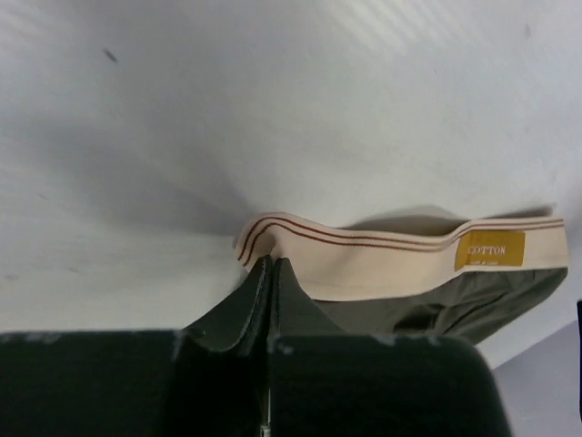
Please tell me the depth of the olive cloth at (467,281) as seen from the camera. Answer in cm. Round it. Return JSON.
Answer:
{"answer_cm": 25}
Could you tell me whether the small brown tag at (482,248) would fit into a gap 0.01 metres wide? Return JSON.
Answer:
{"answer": false}
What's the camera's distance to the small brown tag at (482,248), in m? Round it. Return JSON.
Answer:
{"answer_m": 0.23}
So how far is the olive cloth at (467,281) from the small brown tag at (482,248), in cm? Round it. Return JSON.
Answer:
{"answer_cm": 3}
